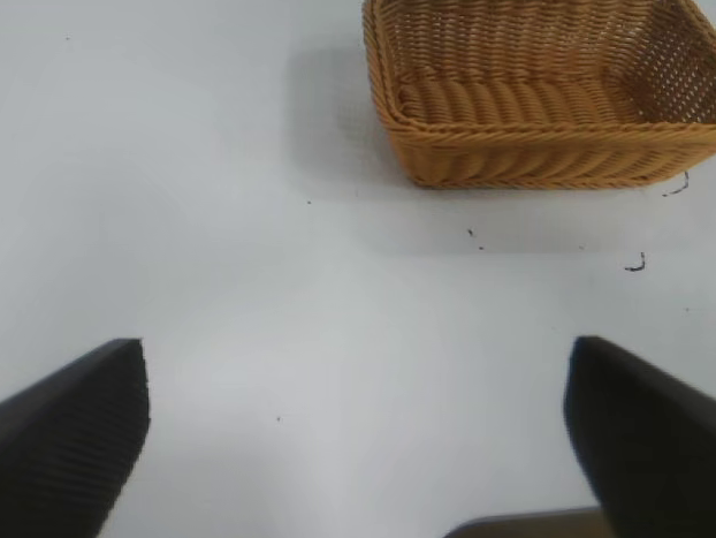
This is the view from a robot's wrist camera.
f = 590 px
**How far is the basket seen at (x=542, y=91) from me, looking through this camera? Roughly is fine. Write numbers in words. Answer 'skip' if you can't see it.**
Four hundred fifty-nine millimetres.

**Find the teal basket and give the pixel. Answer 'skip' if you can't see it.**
skip

**Estimate the real-world distance between the spot at (x=362, y=42) and the spot at (x=692, y=517). Roughly is fine. Write numbers in words.**
Four hundred sixty-seven millimetres.

